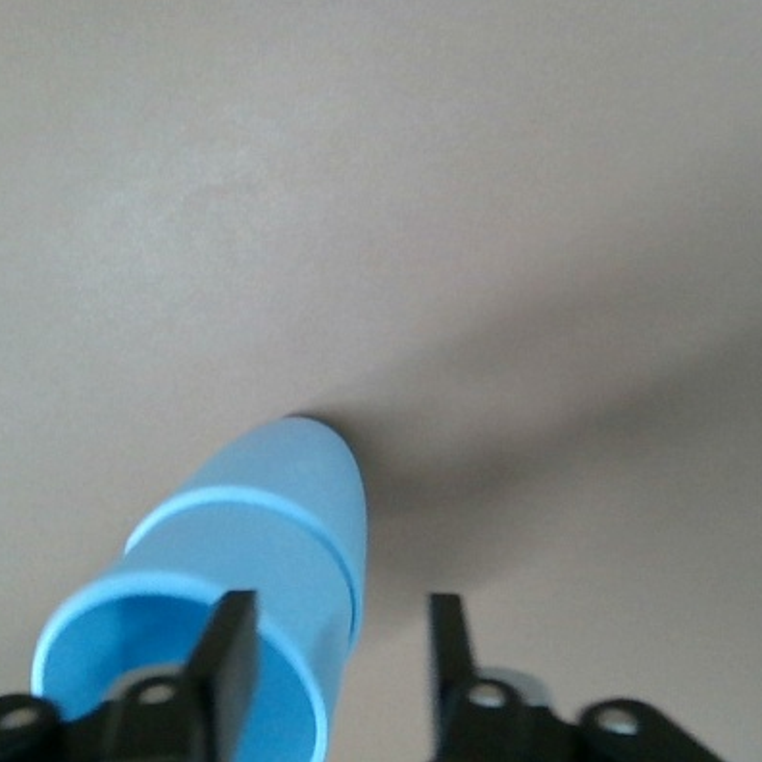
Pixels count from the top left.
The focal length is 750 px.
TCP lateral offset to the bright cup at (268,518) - 25 mm to the left
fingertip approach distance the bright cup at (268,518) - 53 mm
